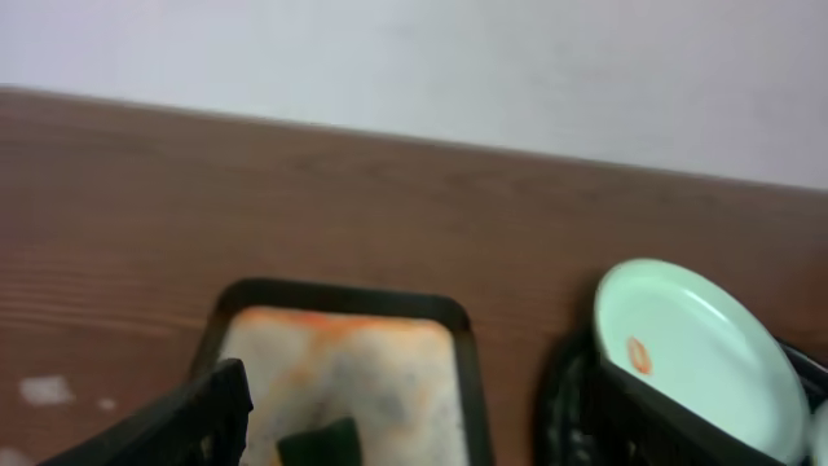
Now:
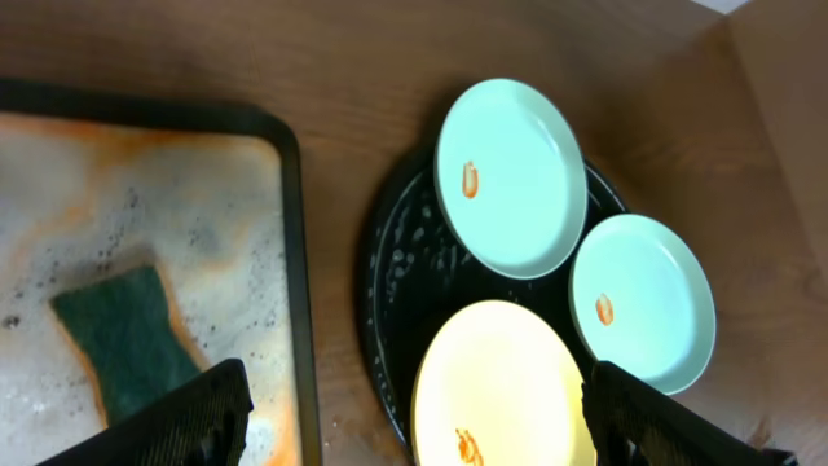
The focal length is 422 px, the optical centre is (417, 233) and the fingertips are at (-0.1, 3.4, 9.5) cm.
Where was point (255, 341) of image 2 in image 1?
out of view
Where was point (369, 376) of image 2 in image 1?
out of view
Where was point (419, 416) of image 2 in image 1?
out of view
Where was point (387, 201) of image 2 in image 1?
[554, 373]
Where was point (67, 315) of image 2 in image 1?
[288, 455]
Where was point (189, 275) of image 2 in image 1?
[379, 436]
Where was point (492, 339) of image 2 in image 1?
out of view
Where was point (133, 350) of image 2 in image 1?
out of view
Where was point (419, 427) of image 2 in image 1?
out of view
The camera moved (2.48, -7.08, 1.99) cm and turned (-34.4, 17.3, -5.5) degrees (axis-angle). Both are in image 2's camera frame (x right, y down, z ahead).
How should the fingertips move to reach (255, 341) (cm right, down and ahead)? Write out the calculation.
Same point in image 1: out of view, so can't triangulate
Depth by eye ≈ 26.6 cm
Right of the camera = (x − centre x) × depth ÷ focal length = (255 − 417) × 26.6 ÷ 422 = -10.2 cm
Down from the camera = (y − centre y) × depth ÷ focal length = (341 − 233) × 26.6 ÷ 422 = 6.8 cm
Offset = (right, down, depth) − fingertips = (-10.2, 6.8, 26.6) − (-0.1, 3.4, 9.5) = (-10.1, 3.4, 17.1) cm
Between the fingers? no
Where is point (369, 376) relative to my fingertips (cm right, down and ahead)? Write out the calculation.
Same point in image 1: out of view, so can't triangulate
Depth by eye ≈ 30.7 cm
Right of the camera = (x − centre x) × depth ÷ focal length = (369 − 417) × 30.7 ÷ 422 = -3.5 cm
Down from the camera = (y − centre y) × depth ÷ focal length = (376 − 233) × 30.7 ÷ 422 = 10.4 cm
Offset = (right, down, depth) − fingertips = (-3.5, 10.4, 30.7) − (-0.1, 3.4, 9.5) = (-3.4, 7.0, 21.2) cm
Between the fingers? no
